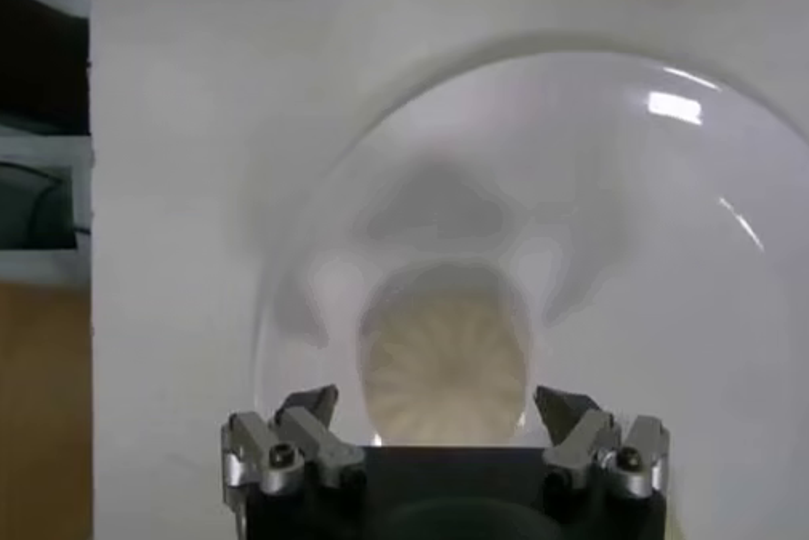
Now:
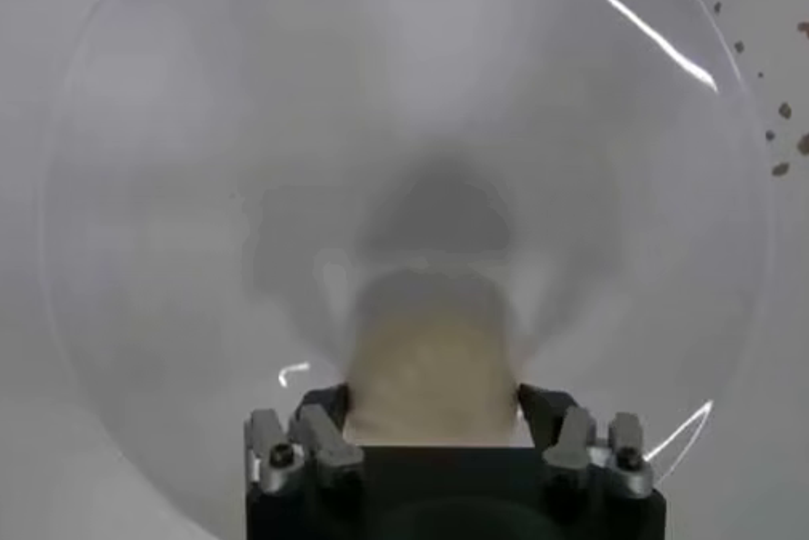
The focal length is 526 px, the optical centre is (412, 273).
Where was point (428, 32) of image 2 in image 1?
[582, 199]
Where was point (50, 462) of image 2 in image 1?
out of view
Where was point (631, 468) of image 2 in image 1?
on the gripper
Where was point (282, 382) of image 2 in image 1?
hidden
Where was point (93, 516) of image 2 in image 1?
out of view
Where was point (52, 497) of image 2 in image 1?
out of view
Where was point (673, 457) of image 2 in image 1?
out of view
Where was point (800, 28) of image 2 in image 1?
out of view
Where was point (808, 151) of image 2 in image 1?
out of view
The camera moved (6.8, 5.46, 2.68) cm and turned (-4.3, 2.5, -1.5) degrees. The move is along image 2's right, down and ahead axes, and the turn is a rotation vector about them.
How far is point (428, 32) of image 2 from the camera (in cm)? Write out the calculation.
In image 1: (582, 199)
Lens distortion: small
Without the rotation = (582, 199) rotated by (4.3, -2.5, 1.5) degrees = (561, 164)
Disparity in x = 561 - 428 = 133 px
Pixels from centre = 561 - 412 = 149 px
Depth = (focal length * move right - pixels from centre * move ahead) / disparity = (526 * 6.8 - 149 * 2.68) / 133 = (3576.8 - 399.32) / 133 = 3177.48 / 133 = 23.9 cm
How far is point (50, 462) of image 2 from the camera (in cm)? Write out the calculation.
In image 1: out of view, so can't triangulate
Depth ≈ 24.2 cm
